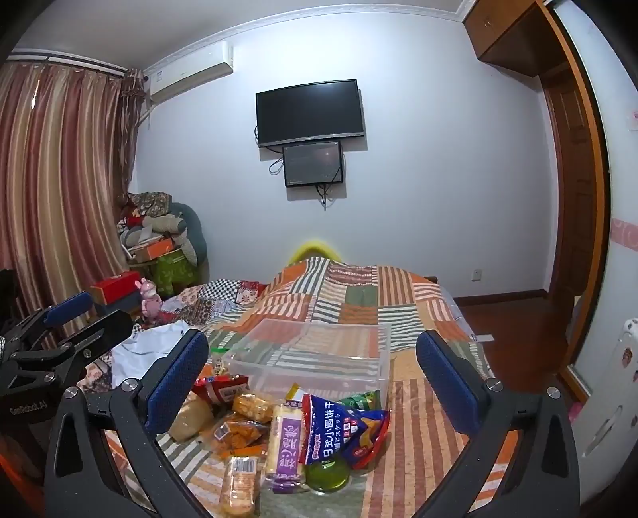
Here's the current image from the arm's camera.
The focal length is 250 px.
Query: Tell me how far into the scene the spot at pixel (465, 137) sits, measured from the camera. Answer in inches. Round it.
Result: Around 53 in.
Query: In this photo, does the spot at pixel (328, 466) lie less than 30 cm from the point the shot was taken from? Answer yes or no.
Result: Yes.
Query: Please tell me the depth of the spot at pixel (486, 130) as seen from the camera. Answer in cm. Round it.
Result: Around 128 cm.
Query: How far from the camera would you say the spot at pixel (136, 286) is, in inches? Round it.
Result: Around 41 in.
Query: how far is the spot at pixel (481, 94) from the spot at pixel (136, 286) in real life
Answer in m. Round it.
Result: Around 2.60 m.
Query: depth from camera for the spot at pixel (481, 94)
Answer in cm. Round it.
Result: Around 119 cm.
